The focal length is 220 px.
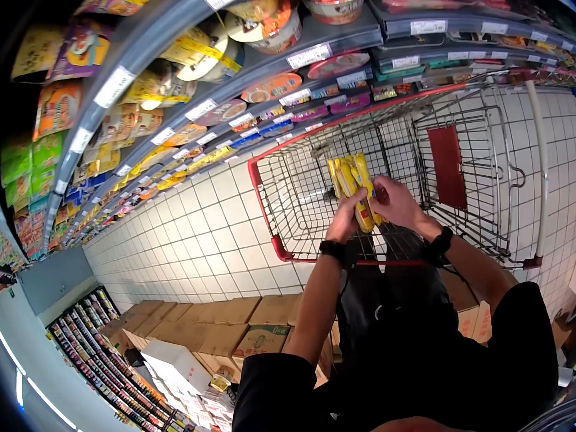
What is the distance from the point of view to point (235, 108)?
683mm

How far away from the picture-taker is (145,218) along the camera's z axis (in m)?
2.059

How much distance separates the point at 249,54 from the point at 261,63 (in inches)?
1.89

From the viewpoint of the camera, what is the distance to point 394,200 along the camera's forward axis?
426 mm

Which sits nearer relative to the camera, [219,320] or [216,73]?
[216,73]

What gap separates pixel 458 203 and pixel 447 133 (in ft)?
0.747

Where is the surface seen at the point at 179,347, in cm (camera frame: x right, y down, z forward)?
(-84.4, 98.9, 132.5)

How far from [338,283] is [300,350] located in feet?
0.618

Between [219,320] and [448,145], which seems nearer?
[448,145]

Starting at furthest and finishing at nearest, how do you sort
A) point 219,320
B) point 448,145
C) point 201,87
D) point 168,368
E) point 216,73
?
point 219,320 → point 168,368 → point 448,145 → point 201,87 → point 216,73

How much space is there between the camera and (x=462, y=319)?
36.63 inches

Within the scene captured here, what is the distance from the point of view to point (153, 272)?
7.358 ft

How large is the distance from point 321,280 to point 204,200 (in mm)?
1502

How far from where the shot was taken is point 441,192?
0.651 m

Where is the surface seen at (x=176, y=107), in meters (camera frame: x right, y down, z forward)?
(-0.314, -0.297, 0.510)

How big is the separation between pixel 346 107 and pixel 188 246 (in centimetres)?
177.9

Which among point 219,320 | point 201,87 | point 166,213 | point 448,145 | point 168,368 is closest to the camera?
point 201,87

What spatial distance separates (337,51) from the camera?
1.274 ft

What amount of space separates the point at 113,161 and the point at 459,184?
3.938 ft

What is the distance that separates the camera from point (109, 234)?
2.395m

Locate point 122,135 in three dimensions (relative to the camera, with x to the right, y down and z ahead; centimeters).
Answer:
(-43.8, -20.7, 43.6)

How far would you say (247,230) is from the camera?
66.88 inches

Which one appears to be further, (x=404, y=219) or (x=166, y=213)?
(x=166, y=213)
